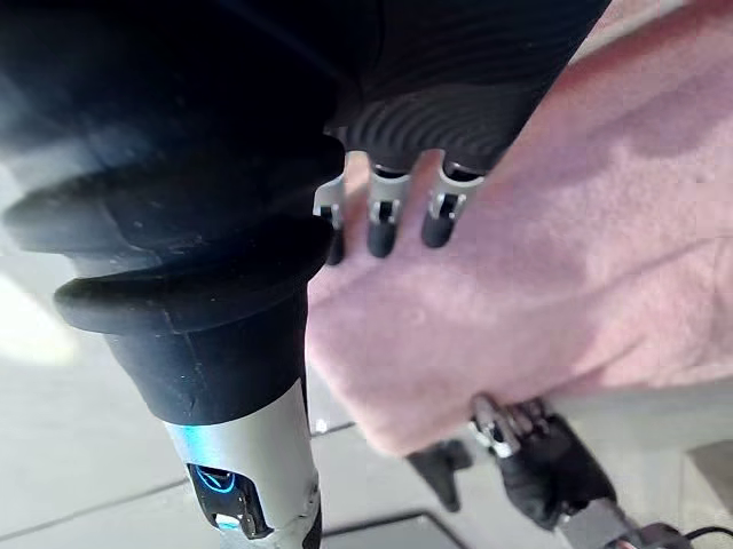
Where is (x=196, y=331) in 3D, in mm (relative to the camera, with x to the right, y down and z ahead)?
(-29, 8, 62)

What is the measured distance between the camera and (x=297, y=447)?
0.095m

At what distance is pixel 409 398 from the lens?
304 millimetres

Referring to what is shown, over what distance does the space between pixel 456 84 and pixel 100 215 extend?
6.8cm

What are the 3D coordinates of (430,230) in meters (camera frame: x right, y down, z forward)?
(0.038, -0.031, 0.185)

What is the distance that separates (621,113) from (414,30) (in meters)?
0.197

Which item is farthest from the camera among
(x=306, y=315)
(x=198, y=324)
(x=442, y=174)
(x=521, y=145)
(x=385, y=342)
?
(x=385, y=342)

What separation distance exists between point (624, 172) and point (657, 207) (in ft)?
0.119

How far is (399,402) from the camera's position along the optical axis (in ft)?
0.998

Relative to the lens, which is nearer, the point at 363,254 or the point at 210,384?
the point at 210,384

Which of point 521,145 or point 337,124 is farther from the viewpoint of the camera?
point 521,145

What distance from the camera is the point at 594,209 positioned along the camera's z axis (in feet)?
0.714

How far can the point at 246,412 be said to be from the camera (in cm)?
7.8

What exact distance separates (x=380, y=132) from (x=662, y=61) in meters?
0.181

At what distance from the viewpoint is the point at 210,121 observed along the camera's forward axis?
0.044 meters

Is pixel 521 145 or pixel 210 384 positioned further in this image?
pixel 521 145

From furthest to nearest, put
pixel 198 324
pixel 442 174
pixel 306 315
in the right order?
pixel 442 174, pixel 306 315, pixel 198 324

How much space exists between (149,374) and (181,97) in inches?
2.11

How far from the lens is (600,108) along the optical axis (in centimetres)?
18.7

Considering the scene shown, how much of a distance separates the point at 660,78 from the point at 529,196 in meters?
0.082

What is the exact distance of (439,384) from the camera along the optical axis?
0.974 feet

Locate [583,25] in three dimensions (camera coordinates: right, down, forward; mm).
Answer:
(40, -47, 61)

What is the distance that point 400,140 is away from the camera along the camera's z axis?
0.321ft
